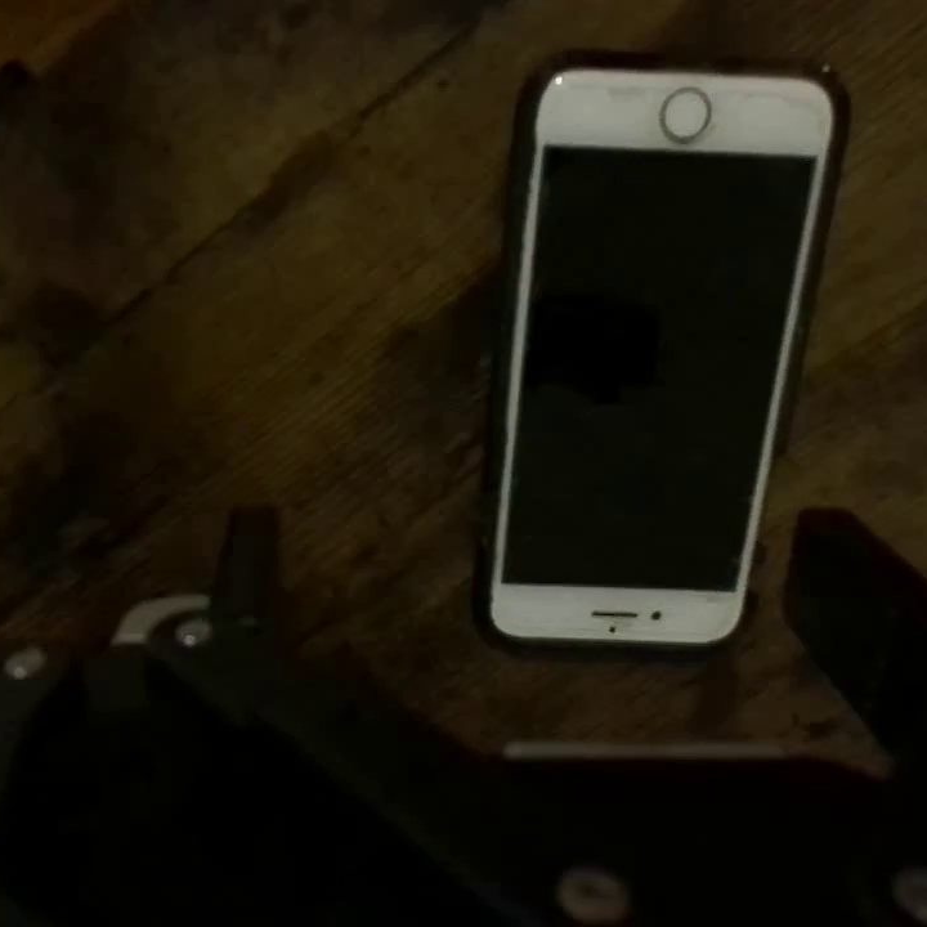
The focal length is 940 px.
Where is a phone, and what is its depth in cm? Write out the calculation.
Location: (674, 162)
Edge pixels: (631, 642), (685, 69)
Apparent size = √((685 − 631)² + (642 − 69)²) = 576 px
True size ≈ 13.6 cm
Depth = focal length × true size / apparent size = 940 × 13.6 / 576 = 22.2 cm
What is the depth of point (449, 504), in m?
0.241
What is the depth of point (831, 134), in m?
0.204
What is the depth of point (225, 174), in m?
0.215
